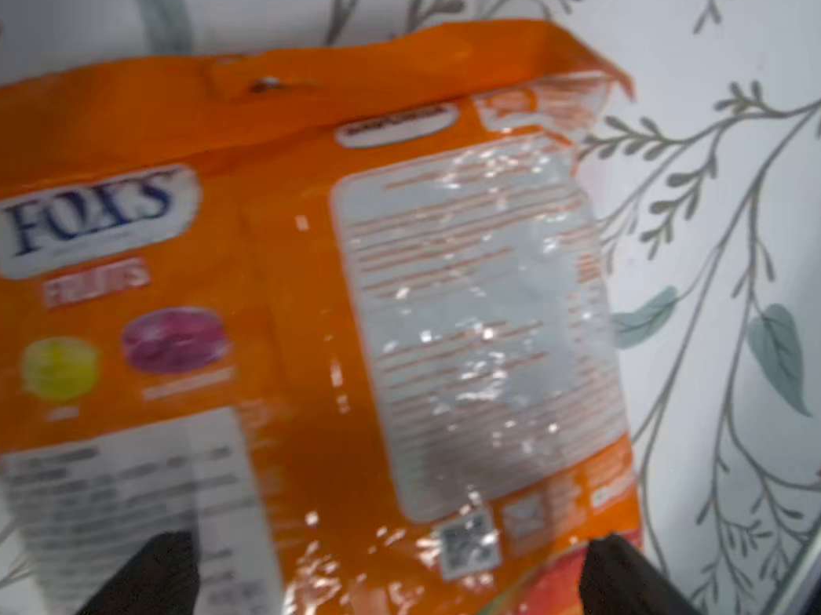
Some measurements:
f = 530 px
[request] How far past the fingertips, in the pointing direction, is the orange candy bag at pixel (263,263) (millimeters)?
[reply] Approximately 20 mm
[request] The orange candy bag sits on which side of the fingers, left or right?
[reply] Left
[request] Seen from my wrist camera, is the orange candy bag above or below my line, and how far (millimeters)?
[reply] Up: 46 mm
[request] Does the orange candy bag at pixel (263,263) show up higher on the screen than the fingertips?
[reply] Yes
